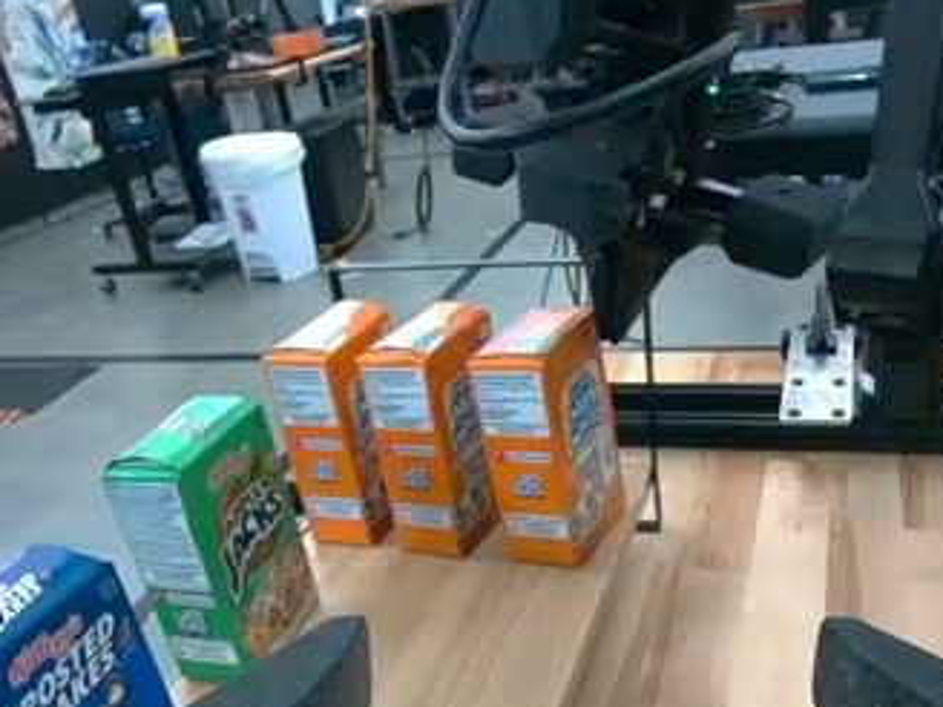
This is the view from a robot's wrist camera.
Measured along the approach axis, the fingertips are short of the green cereal box near (199, 501) by 0.285 m.
To be in line with the orange cereal box near (320, 400), the fingertips should slide 0.115 m to the left.
Measured sideways from the fingers, the position of the green cereal box near (199, 501) is 0.148 m to the left.
